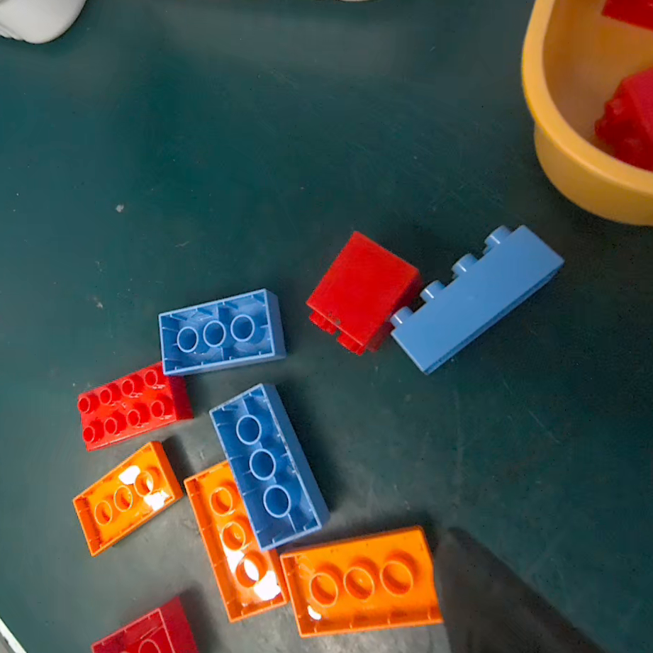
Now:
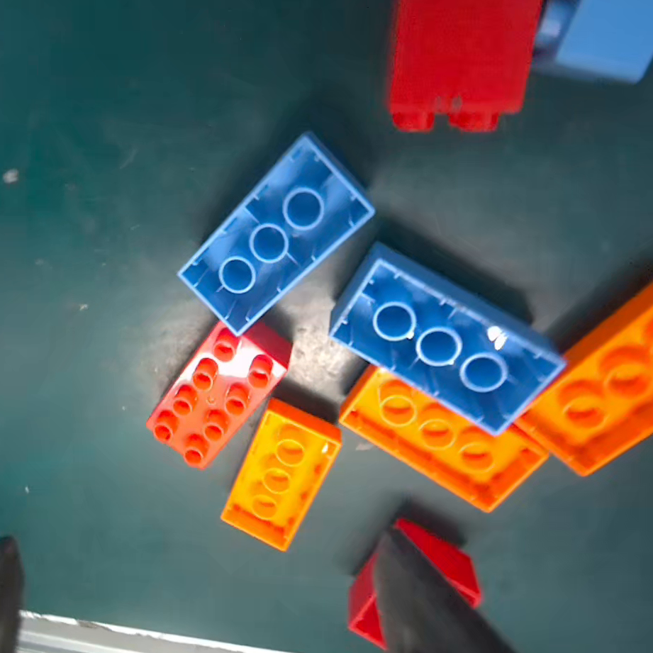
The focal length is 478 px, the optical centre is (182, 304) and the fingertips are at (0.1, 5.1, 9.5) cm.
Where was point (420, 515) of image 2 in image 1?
[191, 602]
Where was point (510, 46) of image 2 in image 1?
[375, 314]
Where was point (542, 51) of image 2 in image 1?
[393, 327]
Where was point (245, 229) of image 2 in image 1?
[208, 317]
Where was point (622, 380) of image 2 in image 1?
[357, 583]
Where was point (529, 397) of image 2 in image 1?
[292, 537]
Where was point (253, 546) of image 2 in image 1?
[76, 538]
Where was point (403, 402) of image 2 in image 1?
[227, 498]
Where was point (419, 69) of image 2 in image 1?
[330, 293]
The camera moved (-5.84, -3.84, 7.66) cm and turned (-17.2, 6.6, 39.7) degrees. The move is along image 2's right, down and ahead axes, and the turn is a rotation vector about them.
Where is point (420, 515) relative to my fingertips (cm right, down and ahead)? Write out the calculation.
Match in image 1: (191, 602)
Lens distortion: small, but non-square pixels can throw off triangulation
Depth by eye ≈ 20.5 cm
Right of the camera ≈ 10.2 cm
Down from the camera ≈ 8.5 cm
From the fingertips = (right, down, depth) − fingertips = (10.2, 8.5, 20.5) − (0.1, 5.1, 9.5) = (10.1, 3.4, 11.0) cm
Between the fingers? no
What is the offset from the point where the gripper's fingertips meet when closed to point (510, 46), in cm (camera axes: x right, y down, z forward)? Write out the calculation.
Match in image 1: (375, 314)
Lens distortion: small
Corrected for the turn = (375, 314) rotated by (17.2, -6.6, -39.7) degrees = (241, 66)
Shift in x = 241 − 510 = -269 px
Pixels from centre = 241 − 182 = 59 px
Depth = (focal length × move right − pixels from centre × move ahead) ÷ shift = (478 × (-5.84) − 59 × 7.66) ÷ (-269) = (-2791.52 − 451.94) ÷ (-269) = -3243.46 ÷ (-269) = 12.1 cm
Right of the camera ≈ 8.4 cm
Down from the camera ≈ -6.0 cm
From the fingertips = (right, down, depth) − fingertips = (8.4, -6.0, 12.1) − (0.1, 5.1, 9.5) = (8.3, -11.1, 2.6) cm
Between the fingers? no
